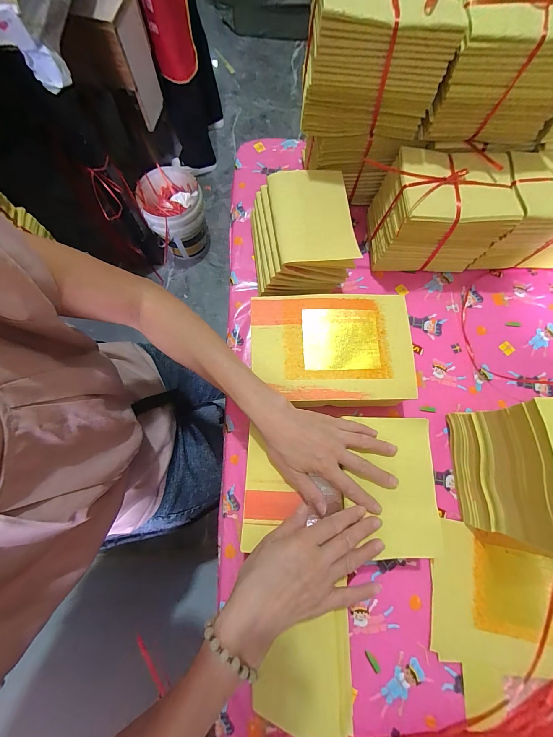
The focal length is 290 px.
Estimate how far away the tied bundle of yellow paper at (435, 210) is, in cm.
46.5
